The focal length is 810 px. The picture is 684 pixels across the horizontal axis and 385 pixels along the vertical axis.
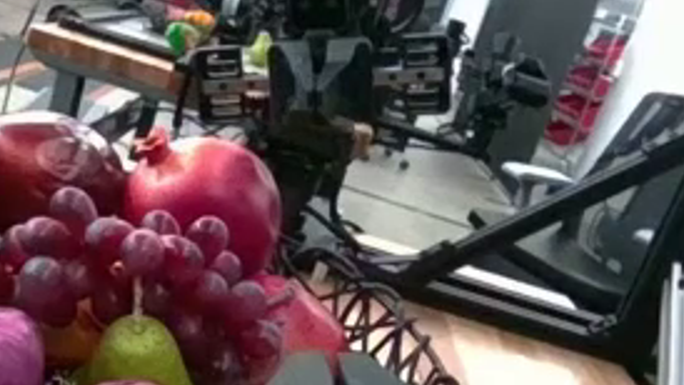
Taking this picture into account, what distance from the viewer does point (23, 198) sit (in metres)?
0.352

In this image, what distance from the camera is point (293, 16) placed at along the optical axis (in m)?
0.661

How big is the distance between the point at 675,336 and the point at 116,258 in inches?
23.04

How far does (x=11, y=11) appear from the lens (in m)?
5.629

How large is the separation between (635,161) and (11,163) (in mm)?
560

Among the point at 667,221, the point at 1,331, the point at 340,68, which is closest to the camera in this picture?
the point at 1,331

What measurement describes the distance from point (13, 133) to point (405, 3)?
1.290 ft

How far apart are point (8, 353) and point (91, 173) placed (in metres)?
0.131

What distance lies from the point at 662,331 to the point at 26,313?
0.620m

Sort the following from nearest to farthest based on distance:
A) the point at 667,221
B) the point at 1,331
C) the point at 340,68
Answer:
1. the point at 1,331
2. the point at 340,68
3. the point at 667,221

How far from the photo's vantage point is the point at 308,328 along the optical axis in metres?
0.354

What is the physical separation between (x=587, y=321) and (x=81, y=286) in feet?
2.074

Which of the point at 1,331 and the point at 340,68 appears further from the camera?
the point at 340,68

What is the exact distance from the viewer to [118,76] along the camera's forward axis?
5.609 ft

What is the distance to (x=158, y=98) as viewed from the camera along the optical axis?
1.719 metres

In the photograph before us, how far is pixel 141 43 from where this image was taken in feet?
6.022

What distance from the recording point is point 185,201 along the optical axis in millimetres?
368

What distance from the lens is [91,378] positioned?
270mm

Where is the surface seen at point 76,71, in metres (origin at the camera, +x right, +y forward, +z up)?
(-0.574, 1.712, 0.259)

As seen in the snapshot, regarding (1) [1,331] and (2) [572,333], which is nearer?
(1) [1,331]

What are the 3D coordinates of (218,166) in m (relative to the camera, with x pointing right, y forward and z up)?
(-0.060, 0.385, 0.012)

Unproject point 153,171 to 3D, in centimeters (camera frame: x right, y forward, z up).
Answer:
(-9.1, 38.1, 1.0)

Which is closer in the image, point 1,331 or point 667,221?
point 1,331
